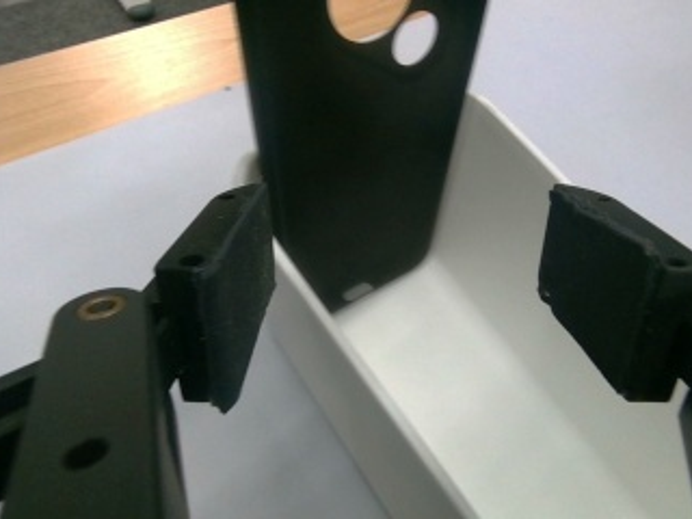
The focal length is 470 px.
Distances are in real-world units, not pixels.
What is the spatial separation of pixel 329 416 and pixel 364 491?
0.033 meters

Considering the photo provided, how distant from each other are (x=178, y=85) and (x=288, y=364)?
0.694ft

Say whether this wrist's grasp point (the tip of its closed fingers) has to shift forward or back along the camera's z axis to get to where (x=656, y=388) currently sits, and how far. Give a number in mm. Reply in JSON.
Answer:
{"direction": "back", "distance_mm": 22}

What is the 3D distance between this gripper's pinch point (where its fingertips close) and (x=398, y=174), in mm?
75

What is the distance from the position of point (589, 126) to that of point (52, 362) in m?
0.329

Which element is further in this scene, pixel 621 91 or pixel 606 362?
pixel 621 91

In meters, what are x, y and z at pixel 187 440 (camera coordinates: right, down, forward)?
(-0.062, 0.071, 0.189)

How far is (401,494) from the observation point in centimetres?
14.2

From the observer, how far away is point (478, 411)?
0.665 ft

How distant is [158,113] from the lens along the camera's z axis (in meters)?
0.273

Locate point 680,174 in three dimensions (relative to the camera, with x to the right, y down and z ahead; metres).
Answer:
(0.219, -0.056, 0.290)

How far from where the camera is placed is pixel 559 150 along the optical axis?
11.37 inches

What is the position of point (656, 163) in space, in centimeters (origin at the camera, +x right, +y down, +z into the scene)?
(20.4, -6.3, 29.3)

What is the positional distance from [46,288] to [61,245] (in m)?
0.022

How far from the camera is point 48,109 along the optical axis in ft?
0.966

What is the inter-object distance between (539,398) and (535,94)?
0.211 metres

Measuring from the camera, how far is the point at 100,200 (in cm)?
24.0

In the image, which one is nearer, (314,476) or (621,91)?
(314,476)

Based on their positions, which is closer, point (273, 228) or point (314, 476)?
point (273, 228)

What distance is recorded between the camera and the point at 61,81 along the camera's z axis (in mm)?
306

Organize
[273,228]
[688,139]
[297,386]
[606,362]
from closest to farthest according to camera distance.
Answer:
[606,362] < [273,228] < [297,386] < [688,139]

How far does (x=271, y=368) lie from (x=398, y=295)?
0.068m

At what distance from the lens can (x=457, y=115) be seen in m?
0.173

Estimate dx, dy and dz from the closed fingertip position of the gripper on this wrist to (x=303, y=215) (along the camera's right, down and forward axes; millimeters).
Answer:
(-26, -11, 55)

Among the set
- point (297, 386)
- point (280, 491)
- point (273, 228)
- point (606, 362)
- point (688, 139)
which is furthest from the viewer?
point (688, 139)

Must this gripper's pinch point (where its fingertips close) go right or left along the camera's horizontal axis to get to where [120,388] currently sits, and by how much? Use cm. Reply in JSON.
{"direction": "left", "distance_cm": 4.1}

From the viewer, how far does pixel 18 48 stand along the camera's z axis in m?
1.233
